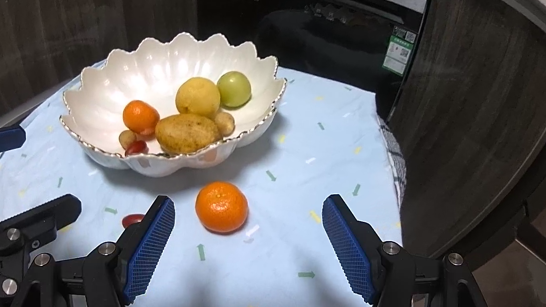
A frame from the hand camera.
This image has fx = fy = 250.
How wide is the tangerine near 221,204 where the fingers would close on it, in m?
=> 0.044
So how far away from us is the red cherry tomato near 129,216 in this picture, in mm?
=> 196
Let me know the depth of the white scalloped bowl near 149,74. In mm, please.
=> 370
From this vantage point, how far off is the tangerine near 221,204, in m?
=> 0.193
